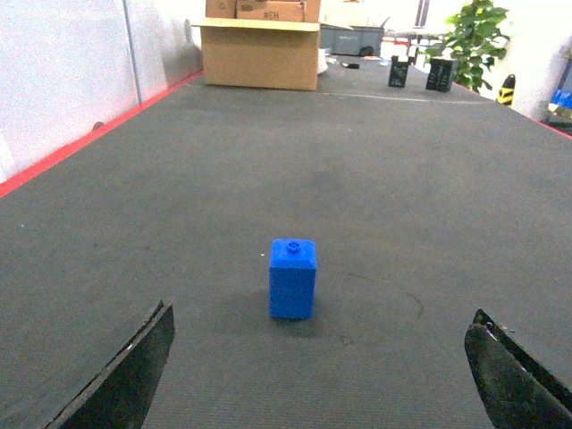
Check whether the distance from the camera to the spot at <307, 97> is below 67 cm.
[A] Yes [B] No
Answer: [B]
